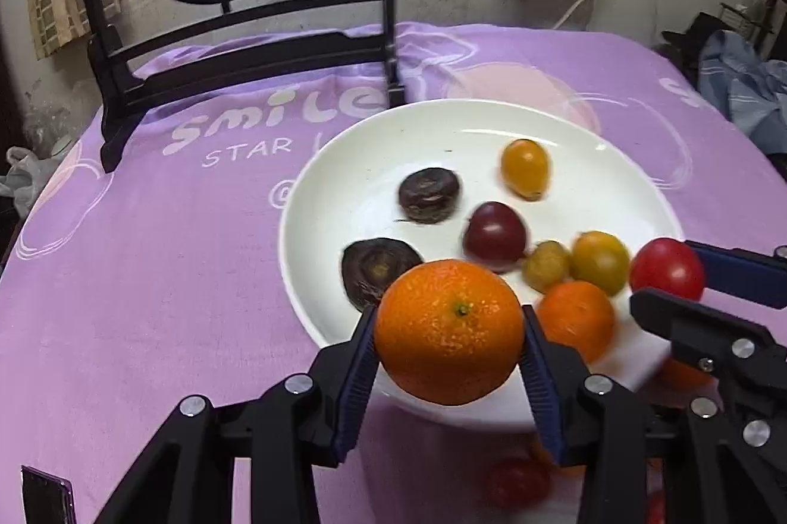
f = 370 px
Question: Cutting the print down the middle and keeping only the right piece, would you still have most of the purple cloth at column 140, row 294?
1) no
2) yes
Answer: 1

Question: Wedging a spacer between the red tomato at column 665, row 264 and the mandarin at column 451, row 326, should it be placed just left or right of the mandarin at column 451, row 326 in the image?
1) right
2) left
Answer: 1

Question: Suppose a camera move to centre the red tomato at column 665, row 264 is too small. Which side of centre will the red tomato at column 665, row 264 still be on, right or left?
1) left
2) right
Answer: 2

